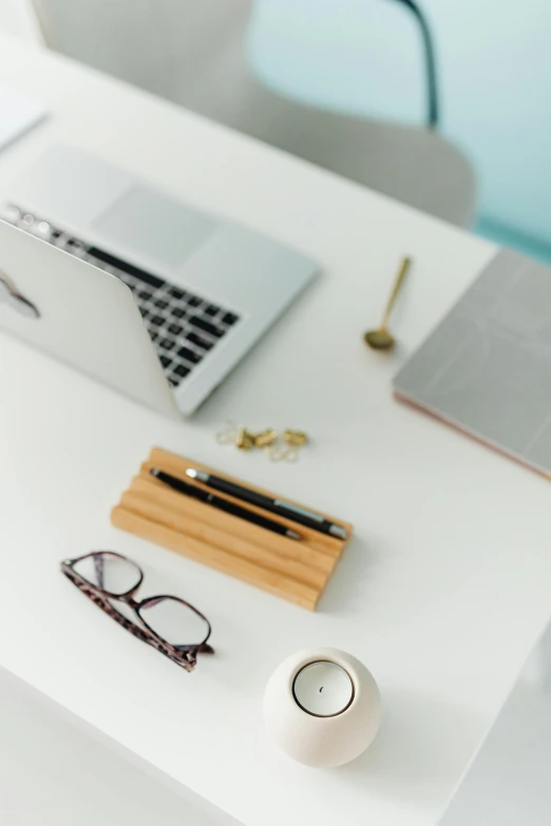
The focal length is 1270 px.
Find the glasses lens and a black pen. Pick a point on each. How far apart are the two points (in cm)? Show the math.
Glasses lens: pixel (109, 572), depth ≈ 98.5 cm
Black pen: pixel (268, 503), depth ≈ 101.0 cm
Offset in the image plane ≈ 13.4 cm
Depth offset = 101.0 − 98.5 = 2.5 cm
Distance = √(offset in the image plane² + depth offset²) = √(13.4² + 2.5²) = 13.6 cm
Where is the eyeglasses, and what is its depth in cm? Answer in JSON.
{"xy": [148, 611], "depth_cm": 96.5}
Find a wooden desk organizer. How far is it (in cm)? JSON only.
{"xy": [227, 534], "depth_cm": 98.9}
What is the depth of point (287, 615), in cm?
96.6
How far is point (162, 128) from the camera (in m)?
1.339
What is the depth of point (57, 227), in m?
1.201
